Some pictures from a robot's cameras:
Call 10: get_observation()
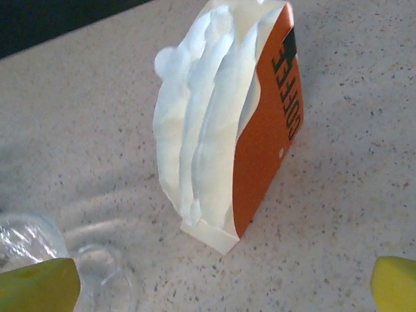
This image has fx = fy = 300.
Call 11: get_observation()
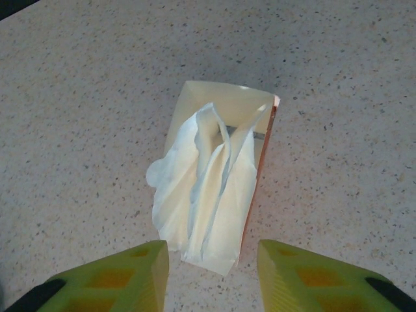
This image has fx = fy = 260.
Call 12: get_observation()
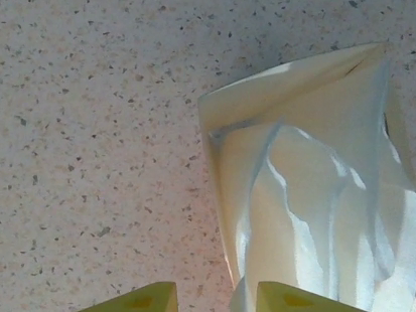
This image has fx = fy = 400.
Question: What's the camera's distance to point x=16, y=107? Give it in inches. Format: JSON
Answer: {"value_in": 8}

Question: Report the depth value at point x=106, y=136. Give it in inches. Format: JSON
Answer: {"value_in": 8}

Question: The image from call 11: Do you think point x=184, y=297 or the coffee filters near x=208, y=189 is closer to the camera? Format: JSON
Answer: {"value": "coffee filters near x=208, y=189"}

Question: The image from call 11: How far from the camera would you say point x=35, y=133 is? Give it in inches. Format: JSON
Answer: {"value_in": 11}

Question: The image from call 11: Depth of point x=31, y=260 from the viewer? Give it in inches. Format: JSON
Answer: {"value_in": 10}

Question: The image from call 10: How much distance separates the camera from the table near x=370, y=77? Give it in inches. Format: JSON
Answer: {"value_in": 10}

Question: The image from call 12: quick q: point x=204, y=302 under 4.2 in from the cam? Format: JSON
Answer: {"value": false}

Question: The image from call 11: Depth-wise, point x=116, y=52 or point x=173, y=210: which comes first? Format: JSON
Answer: {"value": "point x=173, y=210"}

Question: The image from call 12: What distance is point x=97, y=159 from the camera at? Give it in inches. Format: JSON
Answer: {"value_in": 8}

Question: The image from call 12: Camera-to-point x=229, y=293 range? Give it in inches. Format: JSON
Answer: {"value_in": 8}

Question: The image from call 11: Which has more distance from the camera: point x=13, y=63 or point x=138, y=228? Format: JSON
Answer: {"value": "point x=13, y=63"}

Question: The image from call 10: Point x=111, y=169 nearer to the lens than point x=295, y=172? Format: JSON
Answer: {"value": false}

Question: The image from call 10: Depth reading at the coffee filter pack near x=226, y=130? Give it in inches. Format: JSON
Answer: {"value_in": 6}

